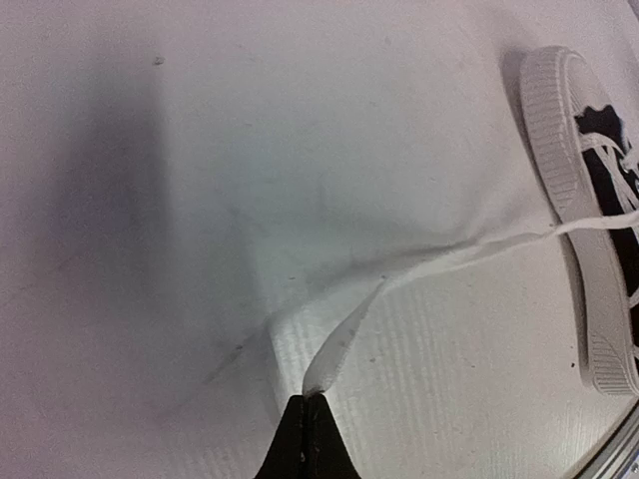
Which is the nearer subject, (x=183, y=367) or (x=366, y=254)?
(x=183, y=367)

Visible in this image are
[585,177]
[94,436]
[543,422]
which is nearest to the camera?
[94,436]

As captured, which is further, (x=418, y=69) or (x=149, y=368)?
(x=418, y=69)

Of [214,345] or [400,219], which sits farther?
[400,219]

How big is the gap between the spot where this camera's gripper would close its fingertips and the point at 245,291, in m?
0.048

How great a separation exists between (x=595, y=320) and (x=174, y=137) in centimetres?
25.5

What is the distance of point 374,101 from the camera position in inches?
5.64

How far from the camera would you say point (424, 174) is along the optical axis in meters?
0.146

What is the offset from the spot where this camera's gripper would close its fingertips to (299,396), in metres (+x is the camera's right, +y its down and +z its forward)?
(-0.004, -0.006, -0.006)

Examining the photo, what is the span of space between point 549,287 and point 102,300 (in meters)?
0.226

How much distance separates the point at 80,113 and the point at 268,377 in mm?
128

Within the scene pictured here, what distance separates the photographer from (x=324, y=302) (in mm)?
128

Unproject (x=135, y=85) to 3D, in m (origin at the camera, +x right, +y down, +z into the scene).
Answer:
(-0.071, -0.060, 0.115)

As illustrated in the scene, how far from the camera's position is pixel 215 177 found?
12.2cm

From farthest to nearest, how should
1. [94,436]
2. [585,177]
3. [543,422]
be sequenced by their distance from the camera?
[543,422]
[585,177]
[94,436]

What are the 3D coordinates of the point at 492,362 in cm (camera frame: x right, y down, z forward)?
(9.4, 6.7, 15.0)

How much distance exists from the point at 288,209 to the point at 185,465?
0.365 feet

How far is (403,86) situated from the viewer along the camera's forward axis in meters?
0.149

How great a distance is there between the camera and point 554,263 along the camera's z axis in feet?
0.554

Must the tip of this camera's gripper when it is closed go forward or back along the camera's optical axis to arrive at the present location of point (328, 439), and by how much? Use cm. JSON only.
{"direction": "back", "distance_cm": 2.6}

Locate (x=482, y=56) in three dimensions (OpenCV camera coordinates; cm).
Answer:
(10.4, -10.7, 16.9)

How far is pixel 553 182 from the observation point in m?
0.159

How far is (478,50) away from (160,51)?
17.5cm

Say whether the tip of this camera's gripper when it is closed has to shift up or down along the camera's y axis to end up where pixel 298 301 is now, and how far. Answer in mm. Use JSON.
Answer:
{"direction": "up", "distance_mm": 26}

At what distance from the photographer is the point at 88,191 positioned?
4.24 inches

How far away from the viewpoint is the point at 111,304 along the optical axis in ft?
0.351

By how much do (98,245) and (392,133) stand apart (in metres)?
0.129
